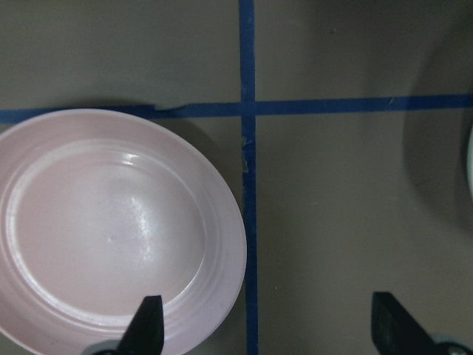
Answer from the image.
Gripper-view vertical move to the plate at 117,214:
up
fingers to the plate at 117,214 forward along the gripper's pointing direction:
102 mm
lateral correction for the plate at 117,214:
left
